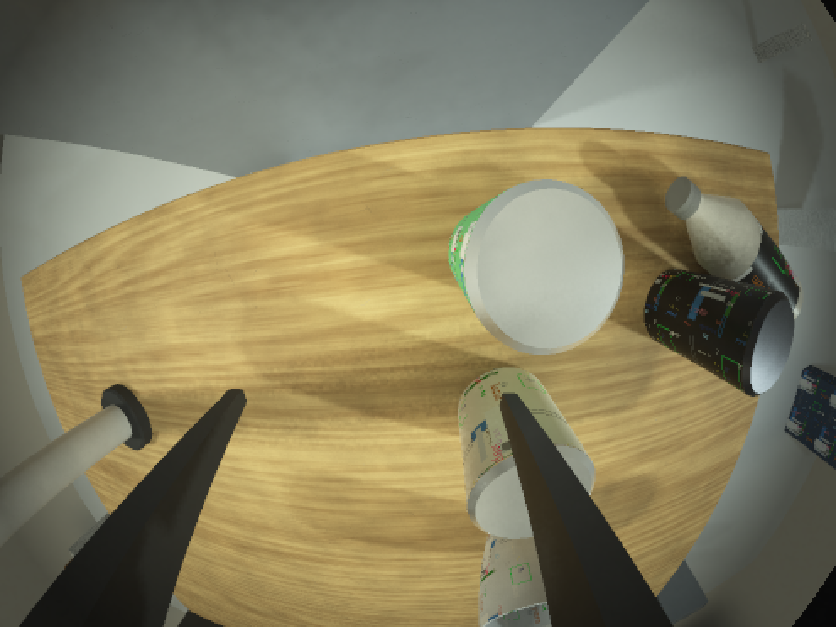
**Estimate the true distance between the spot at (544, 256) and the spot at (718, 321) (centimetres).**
14.9cm

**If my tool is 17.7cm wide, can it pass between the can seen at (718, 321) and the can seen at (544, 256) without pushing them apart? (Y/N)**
N

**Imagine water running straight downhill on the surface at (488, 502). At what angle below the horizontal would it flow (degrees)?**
0°

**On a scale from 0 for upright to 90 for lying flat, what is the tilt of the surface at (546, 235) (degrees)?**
90°

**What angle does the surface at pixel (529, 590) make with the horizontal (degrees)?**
89°

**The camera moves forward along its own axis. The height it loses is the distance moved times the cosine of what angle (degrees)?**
14°

